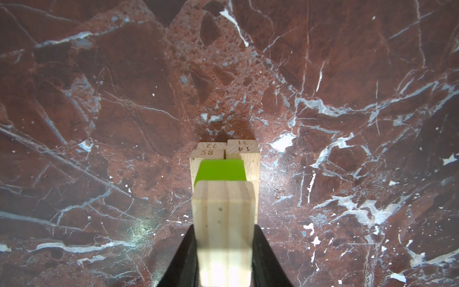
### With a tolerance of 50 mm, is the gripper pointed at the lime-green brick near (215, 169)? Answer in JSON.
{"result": true}

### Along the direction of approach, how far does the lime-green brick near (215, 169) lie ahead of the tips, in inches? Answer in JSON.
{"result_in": 0.8}

